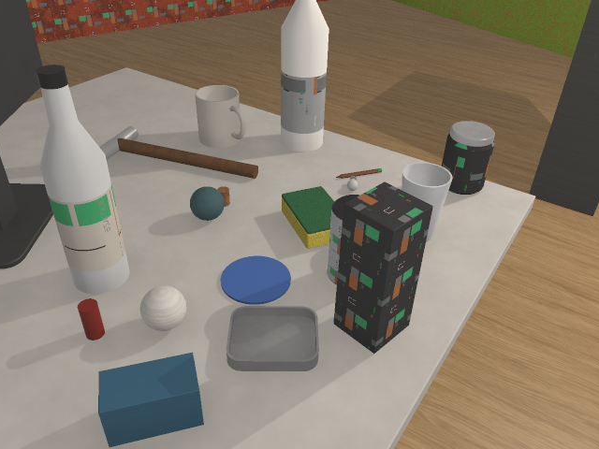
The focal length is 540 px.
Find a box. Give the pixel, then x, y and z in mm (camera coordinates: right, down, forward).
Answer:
(149,399), at (-149, 174, 539)

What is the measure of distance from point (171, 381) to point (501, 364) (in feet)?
3.712

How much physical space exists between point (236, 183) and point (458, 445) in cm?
80.2

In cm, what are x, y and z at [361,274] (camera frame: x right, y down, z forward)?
(7.2, 5.8, 62.5)

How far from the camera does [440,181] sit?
0.840 metres

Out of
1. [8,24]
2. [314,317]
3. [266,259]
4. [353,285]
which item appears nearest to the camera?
[353,285]

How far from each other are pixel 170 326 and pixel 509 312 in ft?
4.017

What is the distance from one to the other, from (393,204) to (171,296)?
0.293 m

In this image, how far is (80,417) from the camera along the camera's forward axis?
0.589 metres

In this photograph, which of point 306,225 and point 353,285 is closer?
point 353,285

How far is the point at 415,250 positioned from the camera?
0.617 metres

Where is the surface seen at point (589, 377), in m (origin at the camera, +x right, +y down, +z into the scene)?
(0.765, 0.404, 1.412)

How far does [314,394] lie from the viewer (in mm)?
619

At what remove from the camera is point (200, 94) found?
1.096 meters

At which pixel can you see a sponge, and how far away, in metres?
(309, 214), 0.852 metres

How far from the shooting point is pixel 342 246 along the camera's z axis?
63.1 centimetres

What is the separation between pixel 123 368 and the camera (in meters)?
0.570

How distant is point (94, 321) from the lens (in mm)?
662

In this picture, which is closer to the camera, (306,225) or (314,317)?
(314,317)

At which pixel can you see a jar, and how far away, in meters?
(468, 155), 0.926 meters
